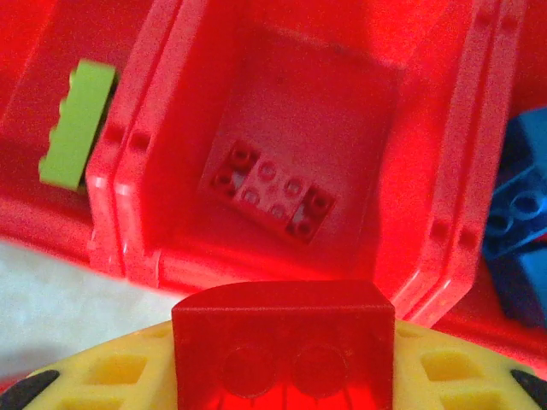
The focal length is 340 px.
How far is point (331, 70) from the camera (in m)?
0.207
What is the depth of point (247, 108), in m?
0.201
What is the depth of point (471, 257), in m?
0.118
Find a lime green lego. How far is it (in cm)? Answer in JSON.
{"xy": [79, 121], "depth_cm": 16.5}
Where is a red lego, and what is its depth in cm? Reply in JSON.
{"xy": [282, 337], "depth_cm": 6.5}
